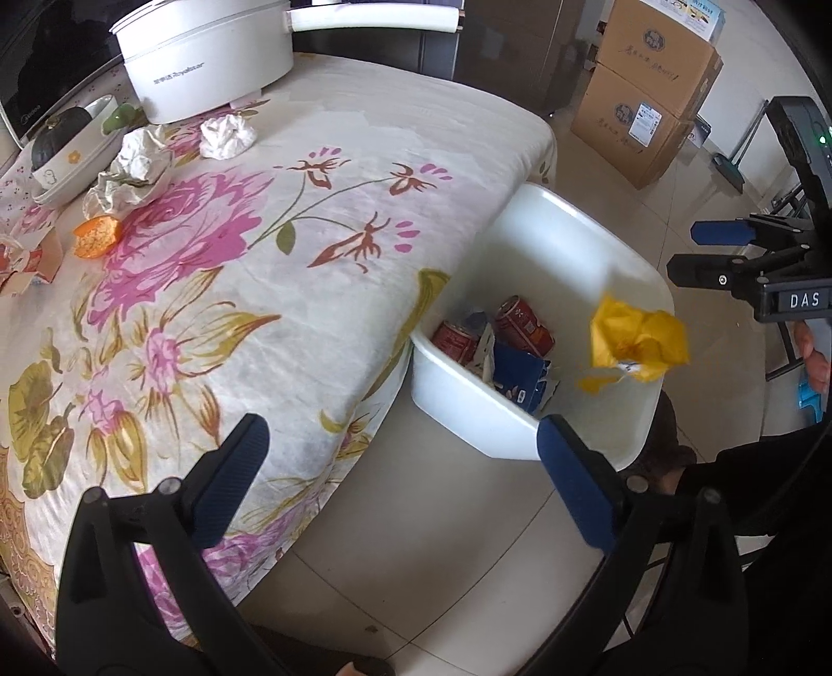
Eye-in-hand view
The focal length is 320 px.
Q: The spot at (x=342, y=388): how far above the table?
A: 0.0 in
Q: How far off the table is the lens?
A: 5.6 in
